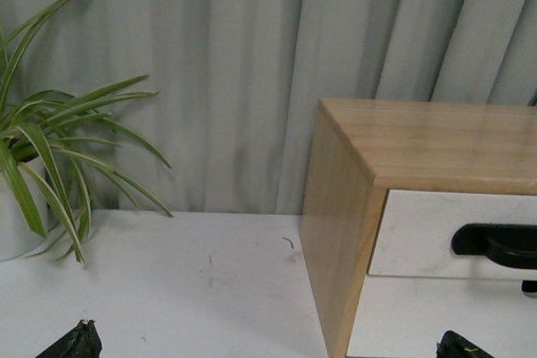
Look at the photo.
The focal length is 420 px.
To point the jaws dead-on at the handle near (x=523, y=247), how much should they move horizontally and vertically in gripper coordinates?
Right 9.0 inches, down 4.0 inches.

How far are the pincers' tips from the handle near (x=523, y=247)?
12.7 inches.

